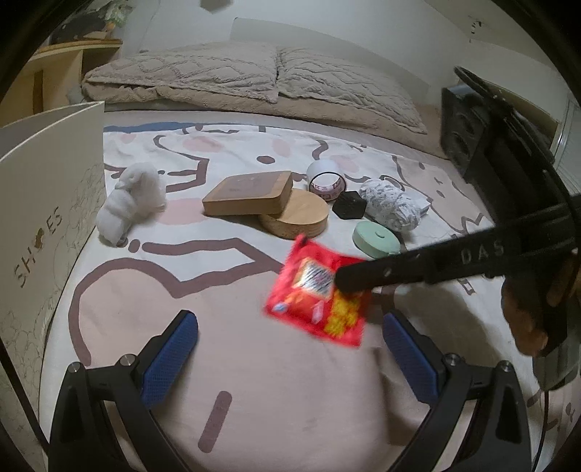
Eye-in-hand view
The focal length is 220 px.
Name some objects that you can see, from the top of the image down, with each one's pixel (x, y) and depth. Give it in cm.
beige quilted pillow: [303, 73], 58.7 cm
white tape roll: [325, 179], 23.0 cm
white yarn bundle: [139, 191], 14.7 cm
rectangular wooden block: [267, 192], 17.7 cm
black polyhedral object: [349, 205], 22.3 cm
white yarn bundle: [390, 206], 21.8 cm
round wooden block: [305, 212], 19.5 cm
mint green round disc: [374, 240], 19.3 cm

